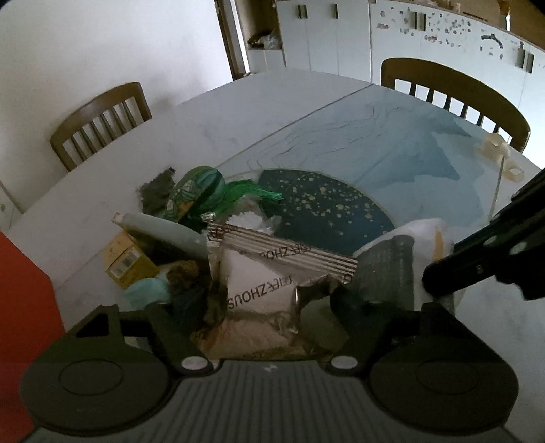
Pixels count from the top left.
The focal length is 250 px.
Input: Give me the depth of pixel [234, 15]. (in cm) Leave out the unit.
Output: 210.9
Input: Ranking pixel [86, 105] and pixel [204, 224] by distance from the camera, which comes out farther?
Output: pixel [86, 105]
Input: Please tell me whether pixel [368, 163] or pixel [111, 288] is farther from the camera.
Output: pixel [368, 163]
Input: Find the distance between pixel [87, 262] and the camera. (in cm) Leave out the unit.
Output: 23.2
